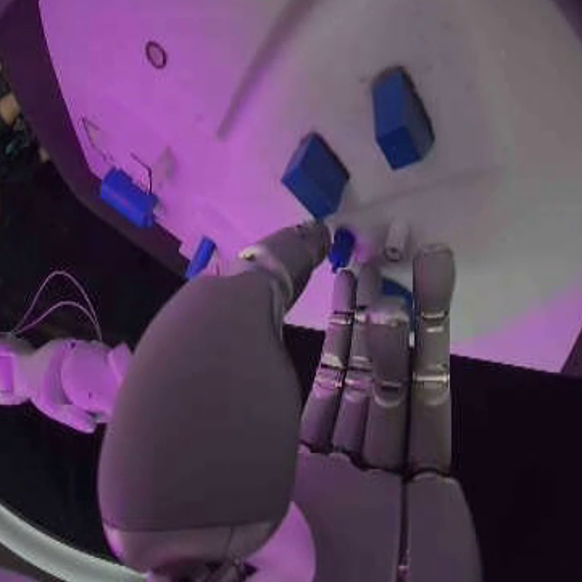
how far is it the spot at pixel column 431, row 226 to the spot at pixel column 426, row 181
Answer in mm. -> 23 millimeters.
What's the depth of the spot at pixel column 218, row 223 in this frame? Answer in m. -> 0.188 meters.
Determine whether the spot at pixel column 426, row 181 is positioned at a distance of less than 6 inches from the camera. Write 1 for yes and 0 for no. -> 1
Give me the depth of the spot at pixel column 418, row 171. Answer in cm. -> 7.1 centimeters.
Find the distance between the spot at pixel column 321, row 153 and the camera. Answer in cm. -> 8.1 centimeters.
